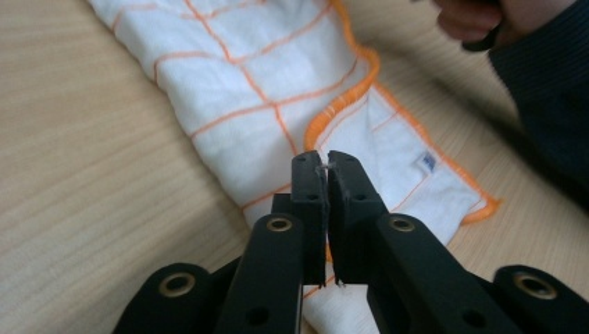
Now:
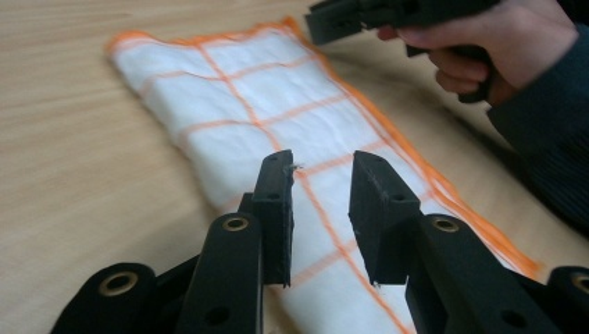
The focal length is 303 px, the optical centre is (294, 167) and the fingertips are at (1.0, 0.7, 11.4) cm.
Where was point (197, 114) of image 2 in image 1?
[170, 46]
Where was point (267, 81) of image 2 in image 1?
[242, 21]
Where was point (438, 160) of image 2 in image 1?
[412, 104]
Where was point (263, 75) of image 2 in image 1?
[238, 15]
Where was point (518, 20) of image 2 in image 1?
out of view
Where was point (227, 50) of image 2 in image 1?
out of view
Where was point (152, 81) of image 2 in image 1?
[122, 13]
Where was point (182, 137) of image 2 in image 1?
[155, 66]
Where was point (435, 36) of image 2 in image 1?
out of view
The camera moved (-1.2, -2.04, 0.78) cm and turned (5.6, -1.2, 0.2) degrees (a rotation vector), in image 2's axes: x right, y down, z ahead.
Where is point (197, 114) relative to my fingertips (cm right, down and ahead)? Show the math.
In image 1: (170, 46)
Lens distortion: small
With the camera's turn undone = (170, 46) rotated by (-5.6, 1.2, -0.2) degrees = (181, 80)
Shift in y = 80 - 114 = -34 px
Pixels from centre = 80 - 167 = -87 px
Depth = (focal length * move down - pixels from centre * move ahead) / shift = (303 * (-2.04) - (-87) * 0.78) / (-34) = (-618.12 - (-67.86)) / (-34) = -550.26 / (-34) = 16.2 cm
Right of the camera = (x - centre x) * depth / focal length = (197 - 294) * 16.2 / 303 = -5.2 cm
Down from the camera = (y - centre y) * depth / focal length = (114 - 167) * 16.2 / 303 = -2.8 cm
Offset = (right, down, depth) - fingertips = (-5.2, -2.8, 16.2) - (1.0, 0.7, 11.4) = (-6.2, -3.5, 4.8) cm
Between the fingers? no
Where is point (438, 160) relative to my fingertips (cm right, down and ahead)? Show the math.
In image 1: (412, 104)
Lens distortion: small
With the camera's turn undone = (412, 104) rotated by (-5.6, 1.2, -0.2) degrees = (417, 134)
Shift in y = 134 - 160 = -26 px
Pixels from centre = 134 - 167 = -33 px
Depth = (focal length * move down - pixels from centre * move ahead) / shift = (303 * (-2.04) - (-33) * 0.78) / (-26) = (-618.12 - (-25.74)) / (-26) = -592.38 / (-26) = 22.8 cm
Right of the camera = (x - centre x) * depth / focal length = (438 - 294) * 22.8 / 303 = 10.8 cm
Down from the camera = (y - centre y) * depth / focal length = (160 - 167) * 22.8 / 303 = -0.5 cm
Offset = (right, down, depth) - fingertips = (10.8, -0.5, 22.8) - (1.0, 0.7, 11.4) = (9.8, -1.2, 11.4) cm
Between the fingers? no
